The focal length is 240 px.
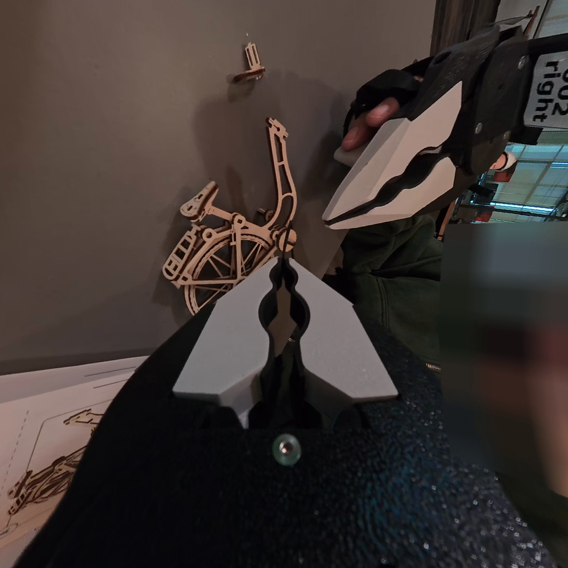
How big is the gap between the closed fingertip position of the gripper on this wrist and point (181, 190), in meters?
0.069

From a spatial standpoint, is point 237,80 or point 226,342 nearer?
point 226,342

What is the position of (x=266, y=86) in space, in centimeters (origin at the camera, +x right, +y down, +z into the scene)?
(-1.1, -12.3, 14.8)

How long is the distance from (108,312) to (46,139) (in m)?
0.072

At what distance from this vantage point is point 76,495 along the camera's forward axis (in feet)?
0.152

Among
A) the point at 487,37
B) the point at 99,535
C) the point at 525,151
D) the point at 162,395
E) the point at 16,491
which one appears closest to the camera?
the point at 99,535

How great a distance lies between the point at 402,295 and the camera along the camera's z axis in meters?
0.357

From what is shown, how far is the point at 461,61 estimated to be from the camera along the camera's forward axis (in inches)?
4.92

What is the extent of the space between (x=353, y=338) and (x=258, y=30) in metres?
0.171

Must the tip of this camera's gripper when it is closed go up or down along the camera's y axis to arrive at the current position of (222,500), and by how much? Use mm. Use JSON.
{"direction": "down", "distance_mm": 54}

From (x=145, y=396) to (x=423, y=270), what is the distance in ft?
1.463

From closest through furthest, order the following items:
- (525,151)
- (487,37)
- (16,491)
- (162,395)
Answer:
(162,395) < (16,491) < (487,37) < (525,151)

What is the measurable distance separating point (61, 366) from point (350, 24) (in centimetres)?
30.6

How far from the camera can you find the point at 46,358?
0.102 m

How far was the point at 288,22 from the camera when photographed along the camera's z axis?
14.7 cm

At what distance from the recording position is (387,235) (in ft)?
1.128

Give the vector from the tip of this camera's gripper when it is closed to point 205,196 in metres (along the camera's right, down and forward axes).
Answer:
(-0.040, -0.029, -0.031)

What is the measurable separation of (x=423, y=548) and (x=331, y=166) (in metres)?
0.260

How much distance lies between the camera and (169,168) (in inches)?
4.64

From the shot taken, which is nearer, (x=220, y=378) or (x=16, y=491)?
(x=220, y=378)

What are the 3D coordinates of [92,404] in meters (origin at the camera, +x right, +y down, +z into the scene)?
(-0.090, 0.057, 0.112)

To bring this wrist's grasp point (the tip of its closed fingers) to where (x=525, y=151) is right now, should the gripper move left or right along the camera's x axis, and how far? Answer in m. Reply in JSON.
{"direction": "right", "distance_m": 4.753}

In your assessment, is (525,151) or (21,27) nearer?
(21,27)

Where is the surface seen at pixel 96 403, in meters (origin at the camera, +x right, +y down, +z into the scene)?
(-0.089, 0.057, 0.113)

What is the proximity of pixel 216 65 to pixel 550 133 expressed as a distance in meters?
7.429

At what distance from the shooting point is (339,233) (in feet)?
1.018

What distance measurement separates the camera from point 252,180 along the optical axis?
0.164 m
